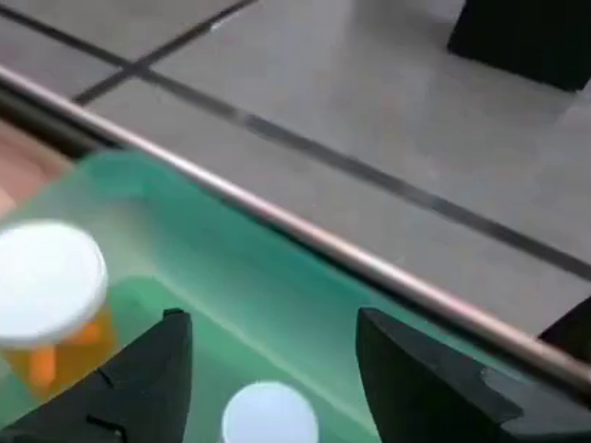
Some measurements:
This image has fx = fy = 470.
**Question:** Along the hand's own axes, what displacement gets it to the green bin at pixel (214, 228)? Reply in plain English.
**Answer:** 2.1 centimeters left, 0.0 centimeters up and 8.0 centimeters forward to reach the green bin at pixel (214, 228).

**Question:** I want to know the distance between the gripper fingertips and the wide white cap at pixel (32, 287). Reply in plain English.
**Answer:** About 8.0 centimeters straight-line.

